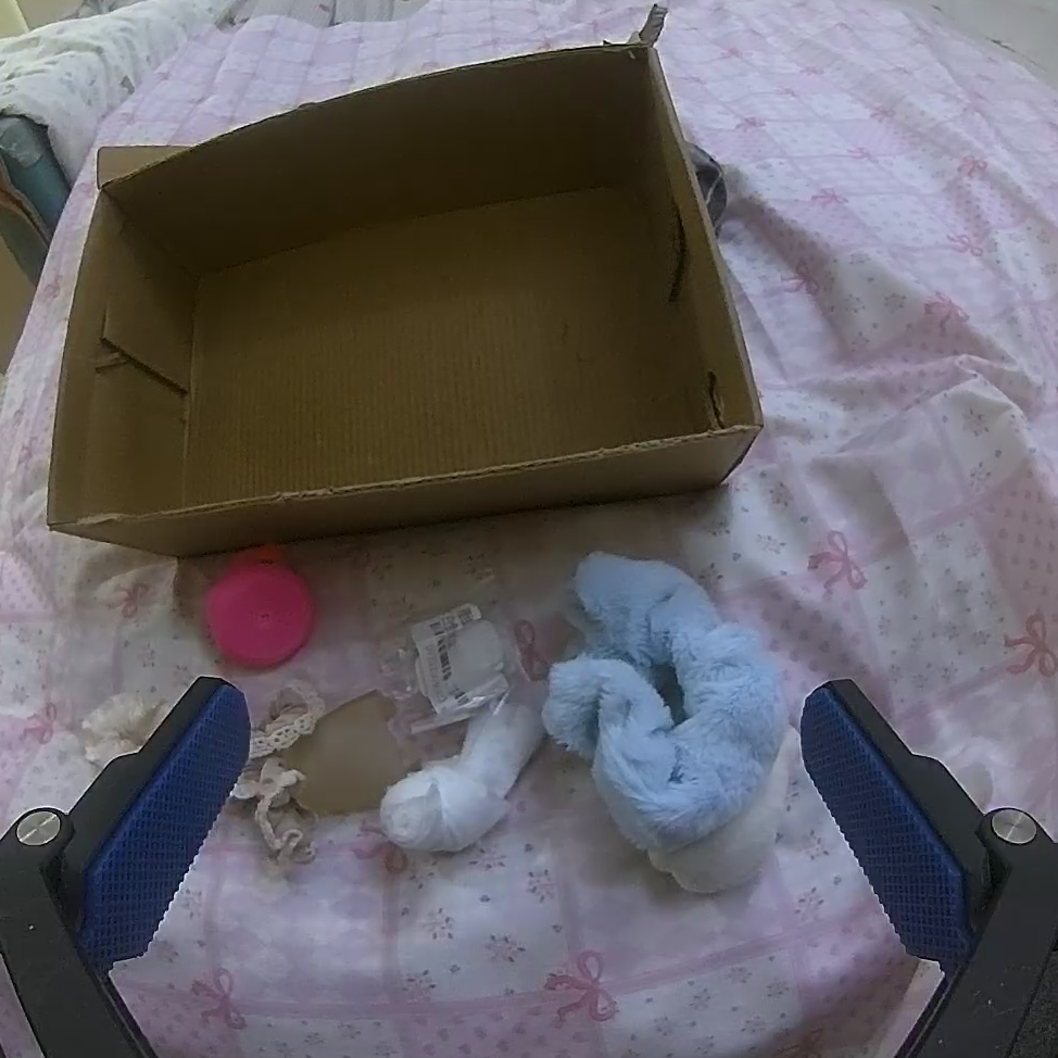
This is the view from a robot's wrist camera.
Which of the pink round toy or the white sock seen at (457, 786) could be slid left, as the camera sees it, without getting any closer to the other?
the pink round toy
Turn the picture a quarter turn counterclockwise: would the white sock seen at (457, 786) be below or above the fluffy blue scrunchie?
below
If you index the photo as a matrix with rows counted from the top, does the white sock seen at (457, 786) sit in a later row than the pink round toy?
yes
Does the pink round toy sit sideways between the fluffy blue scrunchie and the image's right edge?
no
